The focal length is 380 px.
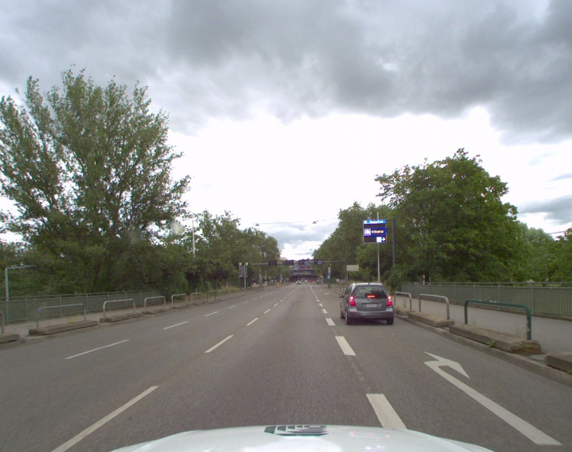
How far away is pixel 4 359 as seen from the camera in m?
8.75

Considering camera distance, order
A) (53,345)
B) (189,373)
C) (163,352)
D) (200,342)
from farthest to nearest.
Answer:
(53,345) → (200,342) → (163,352) → (189,373)

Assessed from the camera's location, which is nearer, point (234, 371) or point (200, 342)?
point (234, 371)

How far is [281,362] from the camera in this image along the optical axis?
712 centimetres

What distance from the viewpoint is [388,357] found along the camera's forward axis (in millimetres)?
7576

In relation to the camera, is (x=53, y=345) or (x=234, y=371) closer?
(x=234, y=371)

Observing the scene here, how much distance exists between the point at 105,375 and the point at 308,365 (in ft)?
11.9

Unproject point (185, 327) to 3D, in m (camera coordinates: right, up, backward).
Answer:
(-3.80, -3.81, -13.99)

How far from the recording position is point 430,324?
12.1m

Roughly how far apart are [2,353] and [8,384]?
15.6ft

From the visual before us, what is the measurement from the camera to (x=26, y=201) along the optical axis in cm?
2634

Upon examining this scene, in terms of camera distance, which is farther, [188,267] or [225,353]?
[188,267]

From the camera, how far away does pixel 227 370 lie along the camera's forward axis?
21.5ft

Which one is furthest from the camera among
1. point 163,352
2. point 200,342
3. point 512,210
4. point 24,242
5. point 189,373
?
point 512,210

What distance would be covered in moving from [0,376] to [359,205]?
74.0 meters

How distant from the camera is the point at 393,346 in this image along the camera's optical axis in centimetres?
878

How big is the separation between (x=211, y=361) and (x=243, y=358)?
0.66m

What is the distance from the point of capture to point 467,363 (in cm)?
683

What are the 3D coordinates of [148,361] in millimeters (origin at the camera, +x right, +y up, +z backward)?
(-2824, -2743, -7515)

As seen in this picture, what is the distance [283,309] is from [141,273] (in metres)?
14.3

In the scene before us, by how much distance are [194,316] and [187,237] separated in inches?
2195

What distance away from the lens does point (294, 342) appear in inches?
386

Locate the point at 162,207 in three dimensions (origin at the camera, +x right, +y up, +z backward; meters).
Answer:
(-10.01, 1.34, -31.41)
